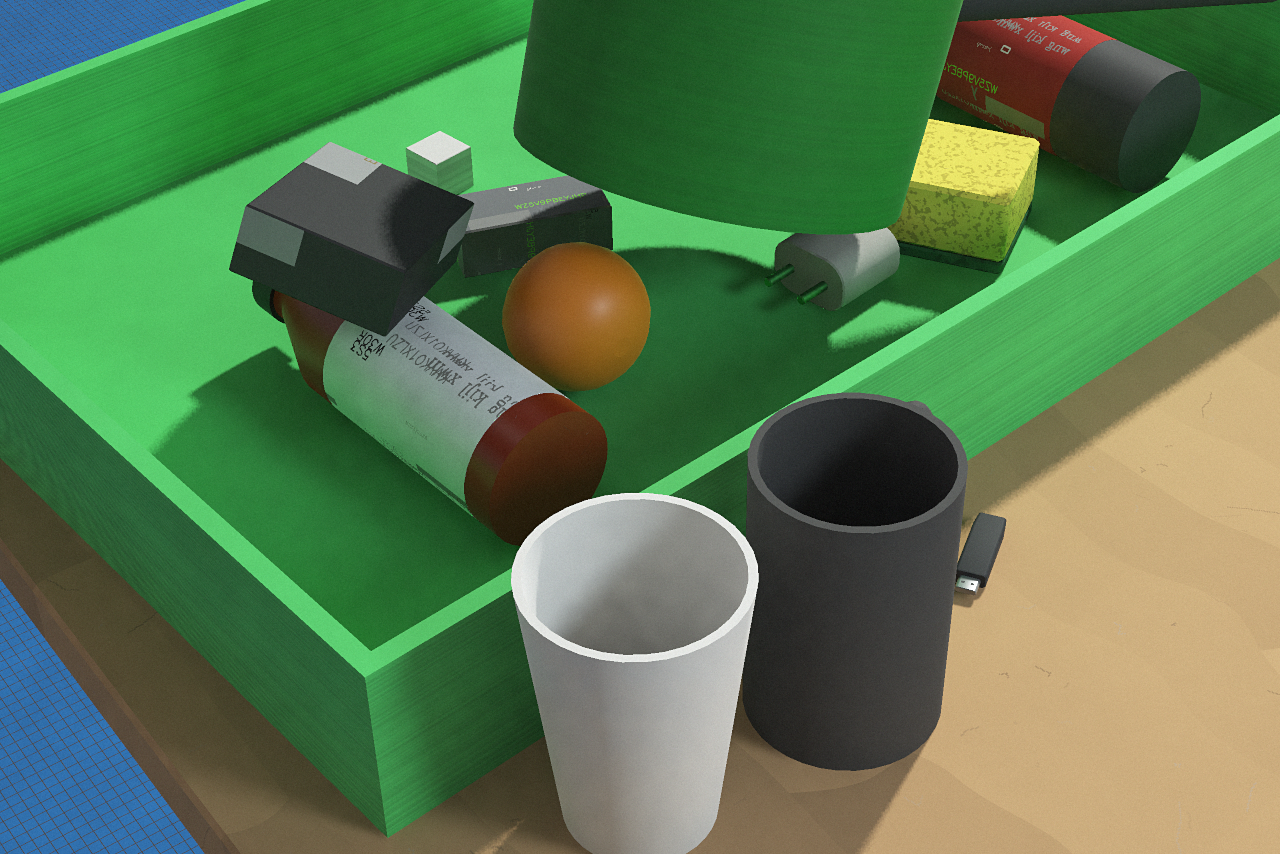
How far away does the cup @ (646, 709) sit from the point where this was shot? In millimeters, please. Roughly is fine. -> 606 millimeters
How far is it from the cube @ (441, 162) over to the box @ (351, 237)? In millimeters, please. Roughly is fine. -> 187 millimeters
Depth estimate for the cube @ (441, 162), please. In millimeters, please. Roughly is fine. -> 954 millimeters
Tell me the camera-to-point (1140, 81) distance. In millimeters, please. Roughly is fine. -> 929 millimeters
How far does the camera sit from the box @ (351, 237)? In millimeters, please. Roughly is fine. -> 775 millimeters
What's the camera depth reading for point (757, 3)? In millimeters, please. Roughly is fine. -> 750 millimeters
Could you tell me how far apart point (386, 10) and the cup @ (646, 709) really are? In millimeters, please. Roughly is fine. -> 524 millimeters
